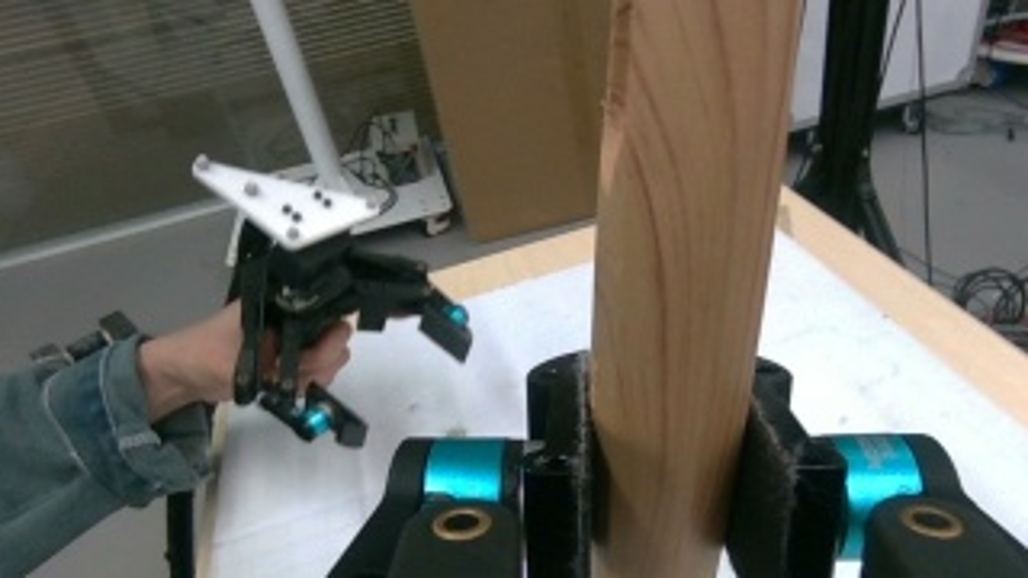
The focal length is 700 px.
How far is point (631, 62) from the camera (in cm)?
6.9
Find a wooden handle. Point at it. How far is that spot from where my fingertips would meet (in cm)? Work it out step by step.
Where the fingertips would meet: at (637, 424), depth ≈ 11.2 cm
Wooden handle: at (701, 56), depth ≈ 6.7 cm
Forward = object depth - fingertip depth = 6.7 - 11.2 = -4.5 cm
Right of the fingertips ≈ 0.3 cm
Down from the fingertips ≈ -3.8 cm
Distance = sqrt(forward^2 + right^2 + down^2) = sqrt((-4.5)^2 + 0.3^2 + (-3.8)^2) = 5.9 cm
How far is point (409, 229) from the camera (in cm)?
215.8
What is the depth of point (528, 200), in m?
2.004
